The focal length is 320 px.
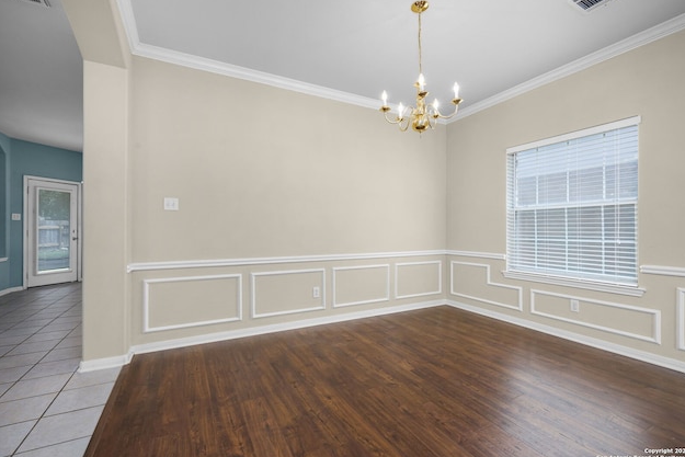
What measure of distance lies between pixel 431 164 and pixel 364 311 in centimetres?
234

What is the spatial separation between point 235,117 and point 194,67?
0.58 m

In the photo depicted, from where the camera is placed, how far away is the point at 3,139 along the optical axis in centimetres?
545

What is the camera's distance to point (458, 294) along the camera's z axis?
4609 mm

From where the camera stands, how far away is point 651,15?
8.29 ft

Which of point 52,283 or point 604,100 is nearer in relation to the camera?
point 604,100

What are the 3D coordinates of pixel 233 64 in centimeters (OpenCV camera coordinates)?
(-111, -169, 323)

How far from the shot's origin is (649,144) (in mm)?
2789

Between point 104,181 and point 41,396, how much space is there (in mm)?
1592

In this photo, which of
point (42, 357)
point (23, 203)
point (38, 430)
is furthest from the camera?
point (23, 203)

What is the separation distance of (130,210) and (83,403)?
1528mm

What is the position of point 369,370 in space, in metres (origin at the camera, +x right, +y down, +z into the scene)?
(0.22, 1.17, 2.60)

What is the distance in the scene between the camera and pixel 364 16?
8.26ft

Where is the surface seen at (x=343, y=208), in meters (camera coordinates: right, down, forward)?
(0.01, -0.25, 3.97)

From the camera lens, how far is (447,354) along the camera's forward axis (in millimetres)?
2941

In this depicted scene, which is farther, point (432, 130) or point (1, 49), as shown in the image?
point (432, 130)

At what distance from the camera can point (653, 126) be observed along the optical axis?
2766 mm

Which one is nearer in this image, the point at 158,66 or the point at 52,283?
the point at 158,66

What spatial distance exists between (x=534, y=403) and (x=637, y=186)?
2.20 meters

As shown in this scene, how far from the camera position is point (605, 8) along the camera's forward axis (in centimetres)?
242

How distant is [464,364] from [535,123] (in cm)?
280

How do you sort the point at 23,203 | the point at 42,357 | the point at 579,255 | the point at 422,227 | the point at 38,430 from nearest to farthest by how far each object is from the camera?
the point at 38,430
the point at 42,357
the point at 579,255
the point at 422,227
the point at 23,203

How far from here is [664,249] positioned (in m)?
2.70
